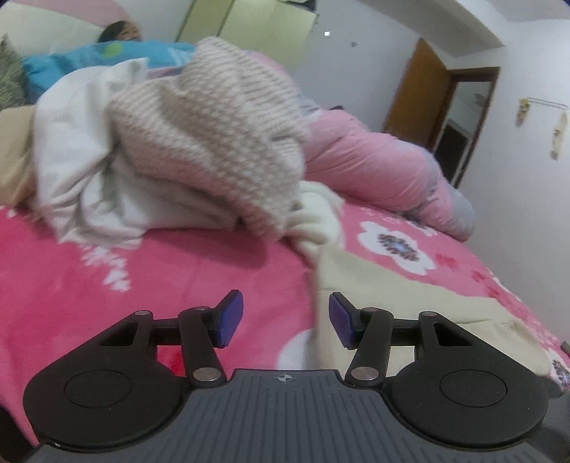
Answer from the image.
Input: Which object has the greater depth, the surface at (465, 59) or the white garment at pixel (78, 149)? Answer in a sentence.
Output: The farther one is the surface at (465, 59).
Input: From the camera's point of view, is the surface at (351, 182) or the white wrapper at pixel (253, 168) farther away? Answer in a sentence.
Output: I'd need a view that shows the white wrapper, and this one doesn't.
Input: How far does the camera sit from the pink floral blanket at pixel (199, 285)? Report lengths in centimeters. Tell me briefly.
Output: Looks like 26.1 cm.
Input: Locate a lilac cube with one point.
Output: No lilac cube in view, so I can't say.
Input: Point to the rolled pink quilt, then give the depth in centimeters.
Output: (377, 167), 74.4 cm
